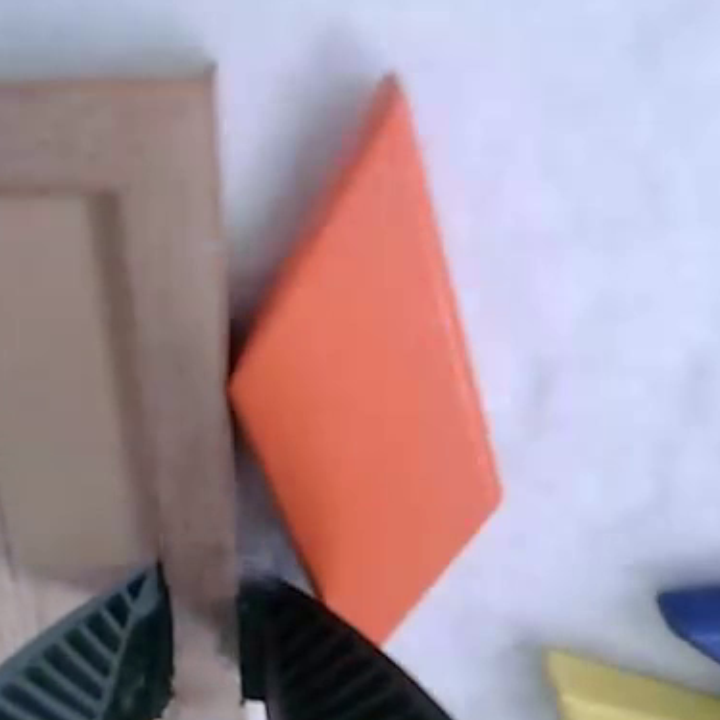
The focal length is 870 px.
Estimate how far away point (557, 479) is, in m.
0.102
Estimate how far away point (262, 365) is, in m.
0.089
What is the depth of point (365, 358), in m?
0.088
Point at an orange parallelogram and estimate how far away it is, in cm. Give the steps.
Location: (360, 406)
Opposite edges: (230, 398), (465, 341)
Apparent size = √((465 - 230)² + (398 - 341)²) = 242 px
Actual size ≈ 2.5 cm
Depth = focal length · actual size / apparent size = 870 · 2.5 / 242 = 9.0 cm
